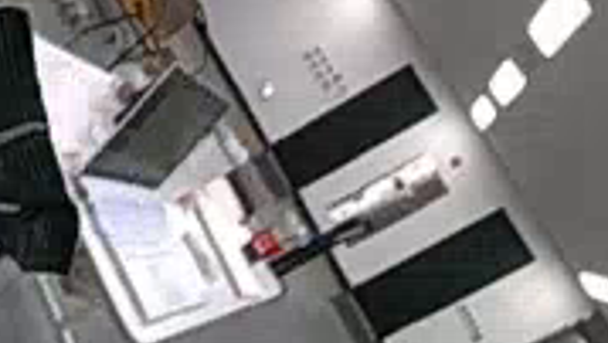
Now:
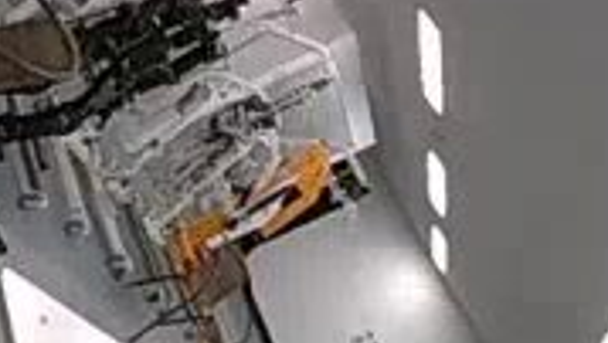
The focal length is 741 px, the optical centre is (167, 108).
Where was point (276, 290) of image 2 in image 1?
[227, 18]
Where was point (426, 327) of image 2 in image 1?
[370, 36]
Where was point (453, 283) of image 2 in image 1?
out of view
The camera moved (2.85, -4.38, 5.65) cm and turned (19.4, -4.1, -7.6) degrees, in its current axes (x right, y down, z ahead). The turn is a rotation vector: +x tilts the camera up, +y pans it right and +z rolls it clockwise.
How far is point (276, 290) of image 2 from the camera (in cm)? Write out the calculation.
Same point in image 1: (227, 18)
Lens distortion: small
With the camera's turn undone = (227, 18) rotated by (-19.4, 4.1, 7.6) degrees = (277, 284)
Disparity in y = 284 - 290 = -6 px, too small to triangulate
Estimated depth: about 862.1 cm
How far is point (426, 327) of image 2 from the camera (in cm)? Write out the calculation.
Same point in image 1: (370, 36)
Lens distortion: small
With the camera's turn undone = (370, 36) rotated by (-19.4, 4.1, 7.6) degrees = (427, 325)
Disparity in y = 325 - 327 = -2 px, too small to triangulate
Estimated depth: about 825.2 cm
